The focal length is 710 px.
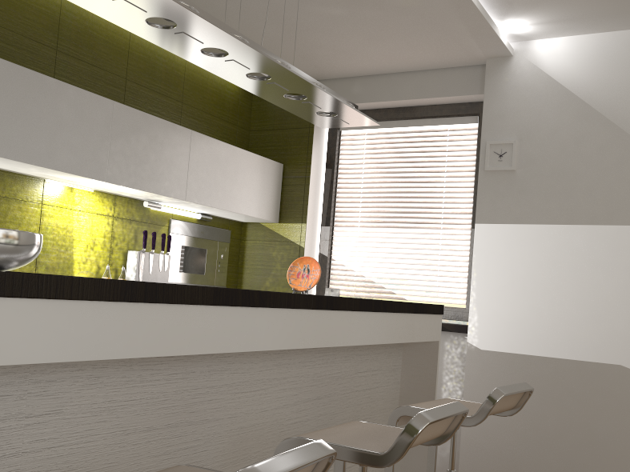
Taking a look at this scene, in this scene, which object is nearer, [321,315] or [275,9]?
[321,315]

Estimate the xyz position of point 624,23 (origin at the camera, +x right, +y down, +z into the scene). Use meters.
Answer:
(1.70, -1.17, 3.98)

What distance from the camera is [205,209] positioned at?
461cm

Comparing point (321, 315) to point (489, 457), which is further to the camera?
point (489, 457)

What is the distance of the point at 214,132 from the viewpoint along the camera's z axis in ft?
16.5

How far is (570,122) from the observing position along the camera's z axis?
416cm

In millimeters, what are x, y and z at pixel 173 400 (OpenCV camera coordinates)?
(-453, 525, 2241)

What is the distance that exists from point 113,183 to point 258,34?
1319 millimetres

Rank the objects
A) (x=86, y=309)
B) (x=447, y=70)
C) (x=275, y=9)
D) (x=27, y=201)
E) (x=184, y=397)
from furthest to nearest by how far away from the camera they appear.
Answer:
(x=447, y=70) → (x=275, y=9) → (x=27, y=201) → (x=184, y=397) → (x=86, y=309)

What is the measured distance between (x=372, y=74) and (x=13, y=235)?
3.58m

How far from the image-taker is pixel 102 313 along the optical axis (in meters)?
1.69

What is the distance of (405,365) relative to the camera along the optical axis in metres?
3.90

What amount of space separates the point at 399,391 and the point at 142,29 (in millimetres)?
2390

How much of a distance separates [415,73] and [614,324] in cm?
204

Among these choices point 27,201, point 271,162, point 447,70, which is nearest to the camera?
point 27,201

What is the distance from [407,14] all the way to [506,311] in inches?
70.4

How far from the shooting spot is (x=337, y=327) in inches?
109

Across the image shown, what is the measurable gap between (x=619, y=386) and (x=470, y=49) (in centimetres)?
211

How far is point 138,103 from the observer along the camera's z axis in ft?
14.3

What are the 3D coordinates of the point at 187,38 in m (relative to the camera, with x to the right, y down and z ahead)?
(-0.44, -0.68, 2.47)

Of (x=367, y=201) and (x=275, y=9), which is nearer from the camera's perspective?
(x=275, y=9)

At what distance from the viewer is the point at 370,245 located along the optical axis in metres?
5.03

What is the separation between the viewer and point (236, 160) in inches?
184
